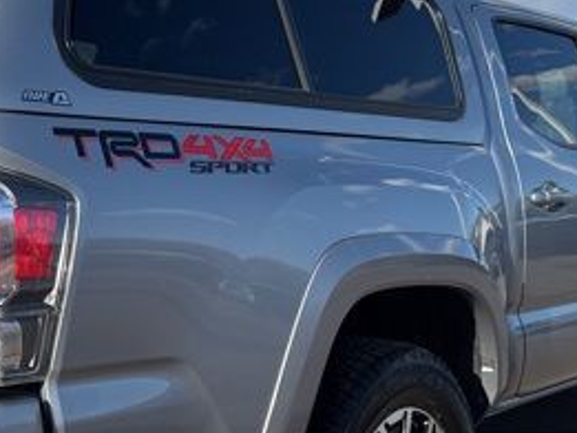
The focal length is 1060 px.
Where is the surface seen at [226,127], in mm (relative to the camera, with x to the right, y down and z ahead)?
(-154, -221, 2607)

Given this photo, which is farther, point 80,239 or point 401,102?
point 401,102

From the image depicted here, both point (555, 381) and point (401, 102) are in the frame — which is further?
point (555, 381)

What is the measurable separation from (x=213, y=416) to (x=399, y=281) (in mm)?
780

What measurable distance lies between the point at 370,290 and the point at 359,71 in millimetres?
725

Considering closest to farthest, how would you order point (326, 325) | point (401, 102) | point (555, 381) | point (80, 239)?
point (80, 239)
point (326, 325)
point (401, 102)
point (555, 381)

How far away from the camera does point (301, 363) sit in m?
2.67

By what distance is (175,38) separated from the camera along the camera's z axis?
2640mm

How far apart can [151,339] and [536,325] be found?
6.16ft

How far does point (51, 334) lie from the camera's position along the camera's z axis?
7.15ft

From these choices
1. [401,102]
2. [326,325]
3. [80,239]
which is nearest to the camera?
[80,239]

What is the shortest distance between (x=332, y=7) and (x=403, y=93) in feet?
1.20

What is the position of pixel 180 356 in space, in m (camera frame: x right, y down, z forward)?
(-0.25, 0.32, 2.41)

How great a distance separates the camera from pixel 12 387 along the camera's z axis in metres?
2.16

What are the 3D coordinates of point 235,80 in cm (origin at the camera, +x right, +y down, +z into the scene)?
(-14, -35, 275)

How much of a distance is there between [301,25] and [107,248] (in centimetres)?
113

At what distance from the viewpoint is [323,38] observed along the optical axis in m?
3.16

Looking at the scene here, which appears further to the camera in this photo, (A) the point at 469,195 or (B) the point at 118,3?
(A) the point at 469,195

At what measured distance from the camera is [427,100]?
11.5 feet

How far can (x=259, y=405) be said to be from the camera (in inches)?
102

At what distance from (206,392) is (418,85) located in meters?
1.48

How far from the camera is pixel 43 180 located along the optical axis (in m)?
2.18

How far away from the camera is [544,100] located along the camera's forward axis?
4180 mm
